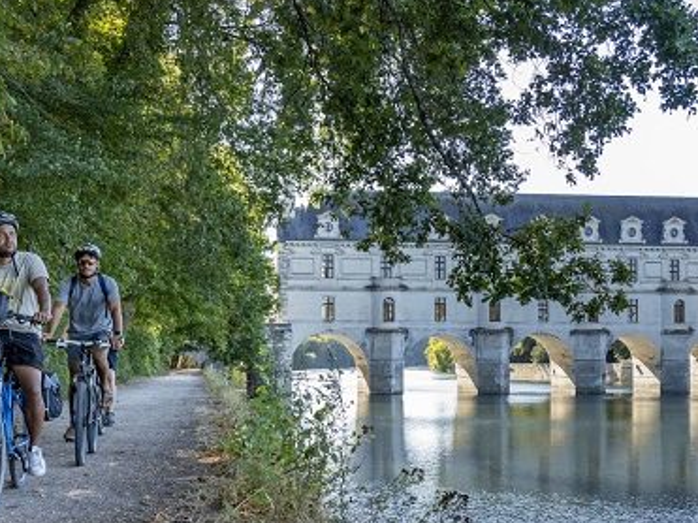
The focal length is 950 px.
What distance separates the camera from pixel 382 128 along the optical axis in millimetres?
8083

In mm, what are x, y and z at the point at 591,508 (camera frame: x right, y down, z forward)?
(4688, 4819, 18642)

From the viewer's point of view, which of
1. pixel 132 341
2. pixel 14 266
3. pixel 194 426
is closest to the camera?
pixel 14 266

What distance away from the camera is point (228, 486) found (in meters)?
6.54

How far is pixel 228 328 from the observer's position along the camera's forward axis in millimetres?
28791

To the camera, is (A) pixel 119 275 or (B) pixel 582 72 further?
(A) pixel 119 275

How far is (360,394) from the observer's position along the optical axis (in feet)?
221

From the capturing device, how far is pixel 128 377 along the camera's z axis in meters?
27.4

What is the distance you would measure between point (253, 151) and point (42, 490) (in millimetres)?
8548

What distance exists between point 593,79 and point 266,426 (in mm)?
4099

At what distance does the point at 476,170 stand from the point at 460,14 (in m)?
1.25

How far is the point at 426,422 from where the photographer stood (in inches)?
1632

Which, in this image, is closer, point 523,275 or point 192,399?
point 523,275

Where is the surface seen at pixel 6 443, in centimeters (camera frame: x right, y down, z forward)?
(-234, 124, 625)

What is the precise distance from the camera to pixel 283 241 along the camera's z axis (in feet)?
231

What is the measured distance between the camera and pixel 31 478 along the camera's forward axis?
283 inches

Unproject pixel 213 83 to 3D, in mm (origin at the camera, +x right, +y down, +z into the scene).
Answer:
(-1790, -2315, 12594)

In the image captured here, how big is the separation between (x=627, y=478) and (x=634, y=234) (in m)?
58.2

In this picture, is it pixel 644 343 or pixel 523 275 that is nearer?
pixel 523 275

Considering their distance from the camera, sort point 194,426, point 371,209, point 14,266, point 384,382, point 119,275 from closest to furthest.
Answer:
point 14,266 < point 371,209 < point 194,426 < point 119,275 < point 384,382

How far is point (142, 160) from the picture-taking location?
45.8ft

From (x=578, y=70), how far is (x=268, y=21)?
4.46m

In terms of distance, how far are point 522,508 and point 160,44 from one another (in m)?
10.9
